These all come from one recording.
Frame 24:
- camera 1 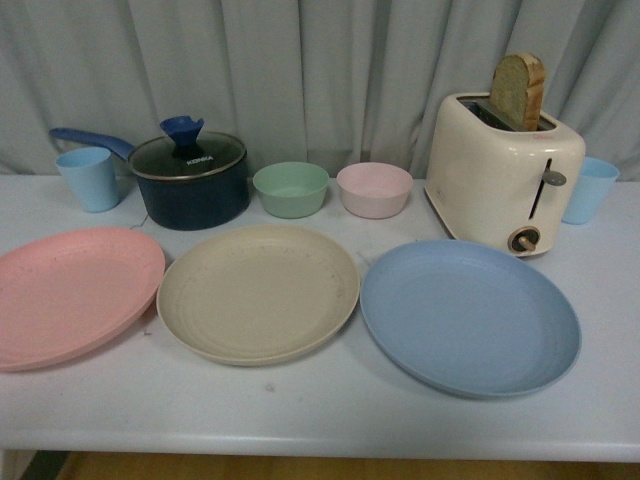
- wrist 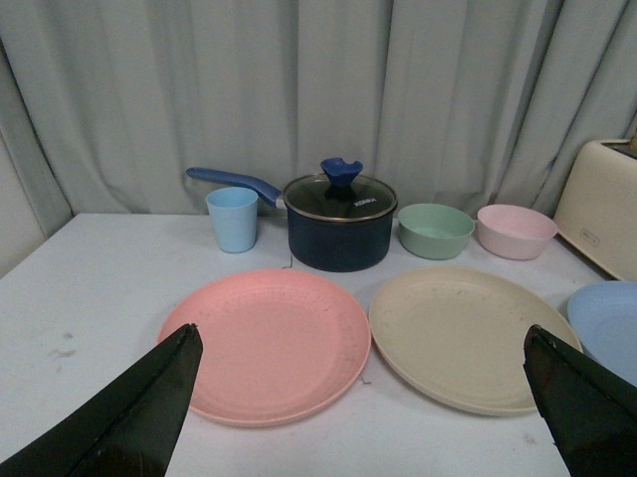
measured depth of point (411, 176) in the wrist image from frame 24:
0.663 m.
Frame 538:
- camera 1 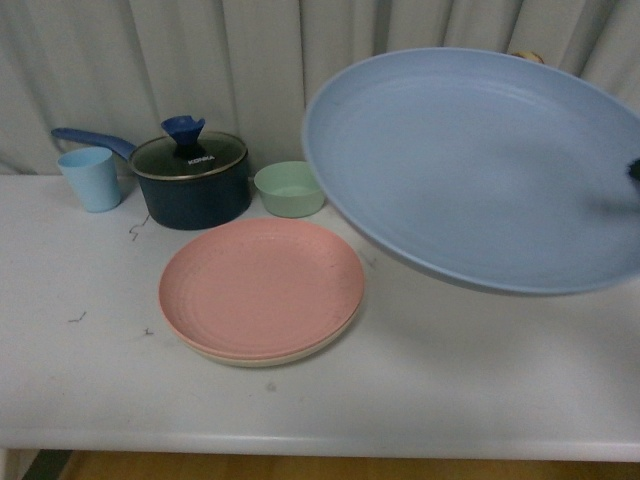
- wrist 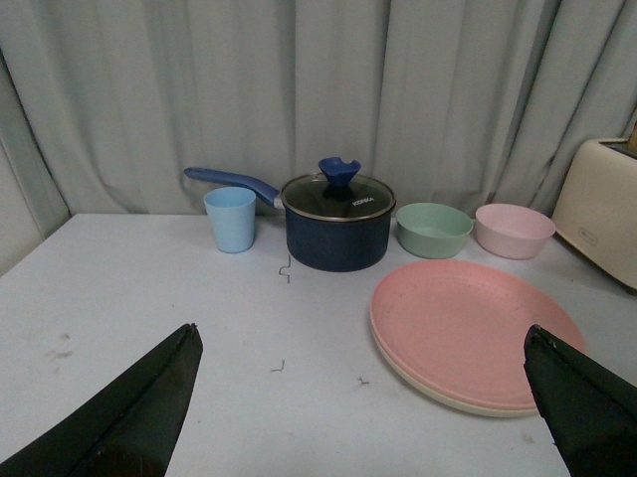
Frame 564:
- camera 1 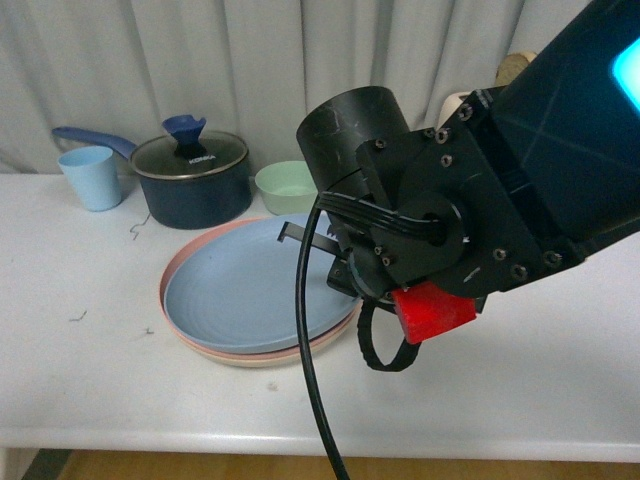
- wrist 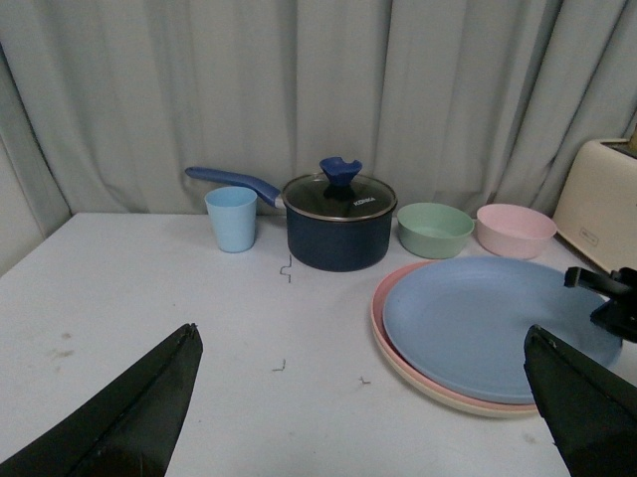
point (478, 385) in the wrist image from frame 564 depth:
0.389 m.
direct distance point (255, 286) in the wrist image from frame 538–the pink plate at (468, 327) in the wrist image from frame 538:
0.274 m.
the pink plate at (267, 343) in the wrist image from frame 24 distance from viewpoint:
0.445 m.
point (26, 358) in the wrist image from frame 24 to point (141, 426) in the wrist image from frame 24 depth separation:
0.350 m.
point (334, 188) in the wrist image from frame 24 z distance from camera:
0.585 m.
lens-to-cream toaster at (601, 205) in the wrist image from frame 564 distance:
0.578 m.
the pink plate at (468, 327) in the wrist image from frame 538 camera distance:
0.464 m.
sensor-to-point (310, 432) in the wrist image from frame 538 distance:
0.354 m.
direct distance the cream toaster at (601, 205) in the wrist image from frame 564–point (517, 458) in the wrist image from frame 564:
0.421 m.
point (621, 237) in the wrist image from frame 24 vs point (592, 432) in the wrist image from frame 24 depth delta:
0.470 m.
